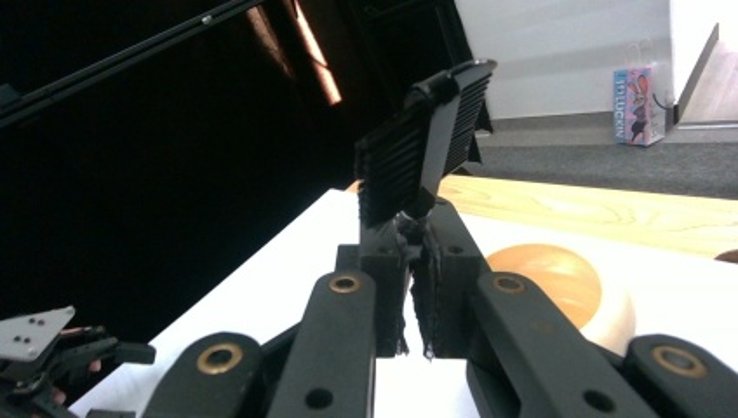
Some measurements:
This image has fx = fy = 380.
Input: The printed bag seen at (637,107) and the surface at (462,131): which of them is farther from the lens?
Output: printed bag seen at (637,107)
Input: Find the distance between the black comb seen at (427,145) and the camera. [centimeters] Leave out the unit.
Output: 7.8
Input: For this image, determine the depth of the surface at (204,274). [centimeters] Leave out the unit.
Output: 118.0
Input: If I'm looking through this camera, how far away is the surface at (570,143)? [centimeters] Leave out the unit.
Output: 147.6
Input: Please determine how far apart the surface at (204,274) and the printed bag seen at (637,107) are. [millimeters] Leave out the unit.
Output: 1513
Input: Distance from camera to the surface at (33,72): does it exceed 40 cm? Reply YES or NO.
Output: YES
